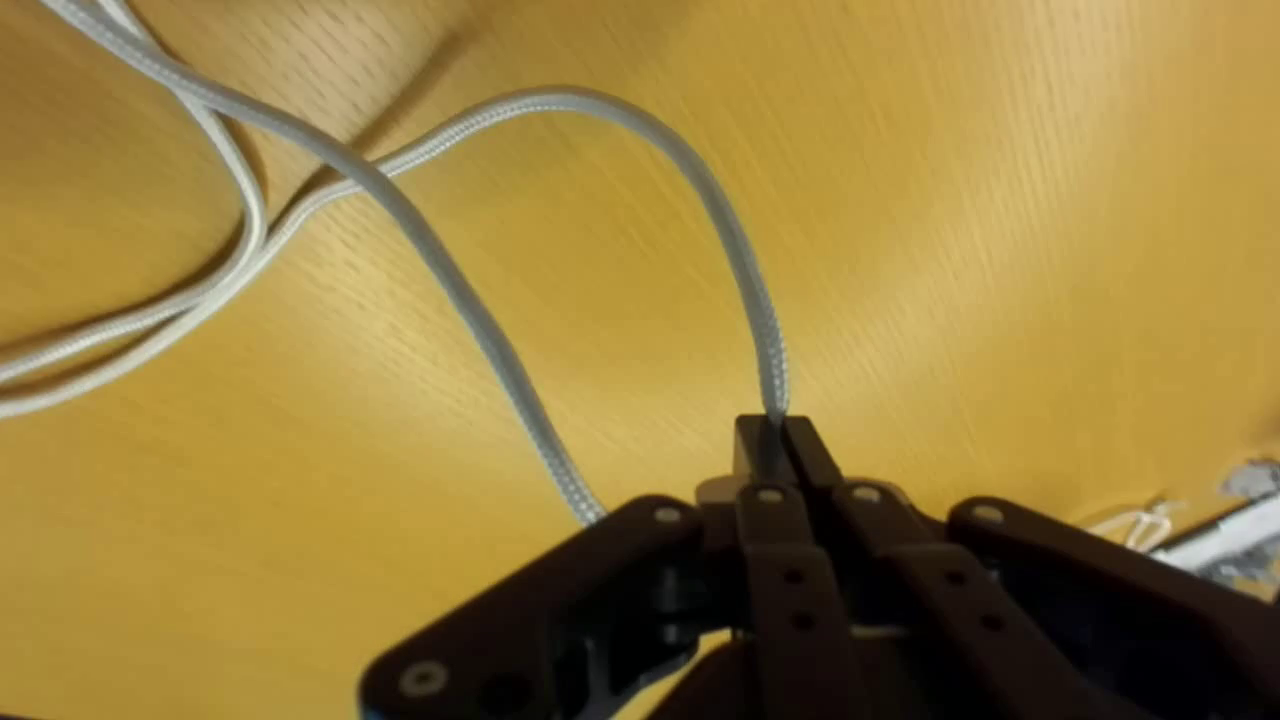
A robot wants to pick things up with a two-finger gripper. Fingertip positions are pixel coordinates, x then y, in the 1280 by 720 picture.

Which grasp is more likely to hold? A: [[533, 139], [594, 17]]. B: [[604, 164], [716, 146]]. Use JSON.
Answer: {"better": "B", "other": "misses"}

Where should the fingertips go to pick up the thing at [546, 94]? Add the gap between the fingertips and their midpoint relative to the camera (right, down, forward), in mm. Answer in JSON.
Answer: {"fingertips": [[563, 112], [726, 176]], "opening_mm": 54, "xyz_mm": [2, -60, 200]}

